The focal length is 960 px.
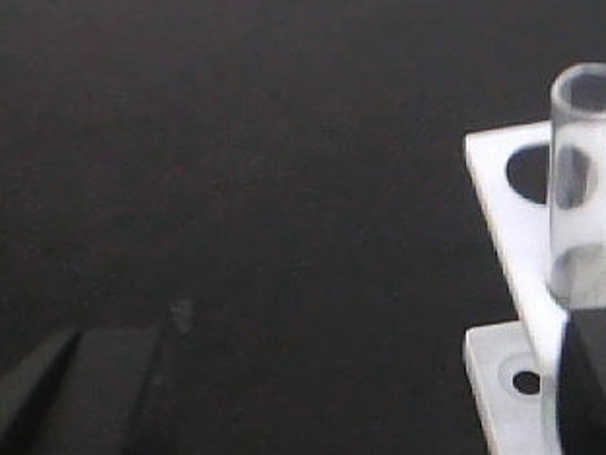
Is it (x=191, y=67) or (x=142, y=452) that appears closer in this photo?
(x=142, y=452)

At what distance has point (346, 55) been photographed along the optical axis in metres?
0.425

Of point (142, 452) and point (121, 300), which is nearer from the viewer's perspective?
point (142, 452)

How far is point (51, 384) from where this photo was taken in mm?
103

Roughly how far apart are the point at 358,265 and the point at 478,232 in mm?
46

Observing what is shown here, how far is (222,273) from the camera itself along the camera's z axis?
34.6 cm

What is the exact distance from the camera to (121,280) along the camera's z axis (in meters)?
0.349

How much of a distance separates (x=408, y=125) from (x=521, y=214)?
16.5 cm

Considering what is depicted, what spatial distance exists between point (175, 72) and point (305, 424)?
18.9 cm

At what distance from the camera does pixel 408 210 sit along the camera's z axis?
35.6cm

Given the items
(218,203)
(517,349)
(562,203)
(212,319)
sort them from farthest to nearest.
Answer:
(218,203), (212,319), (517,349), (562,203)

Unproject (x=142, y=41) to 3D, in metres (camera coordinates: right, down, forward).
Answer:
(-0.074, -0.086, 0.446)

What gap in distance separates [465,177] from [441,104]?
0.045 meters

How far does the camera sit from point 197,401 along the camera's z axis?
12.28 inches

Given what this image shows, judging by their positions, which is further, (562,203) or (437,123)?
(437,123)

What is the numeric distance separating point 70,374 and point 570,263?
13.3 centimetres

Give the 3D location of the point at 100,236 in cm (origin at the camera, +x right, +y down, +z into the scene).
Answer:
(-7.5, 0.3, 36.4)

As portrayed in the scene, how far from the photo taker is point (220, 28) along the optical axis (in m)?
0.448

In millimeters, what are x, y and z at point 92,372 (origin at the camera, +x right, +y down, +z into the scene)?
(-22, 15, 105)

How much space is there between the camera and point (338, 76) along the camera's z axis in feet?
1.360

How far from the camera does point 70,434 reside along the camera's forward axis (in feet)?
0.315

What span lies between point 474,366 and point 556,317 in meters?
0.097

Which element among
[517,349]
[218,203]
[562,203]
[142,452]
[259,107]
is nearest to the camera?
[142,452]
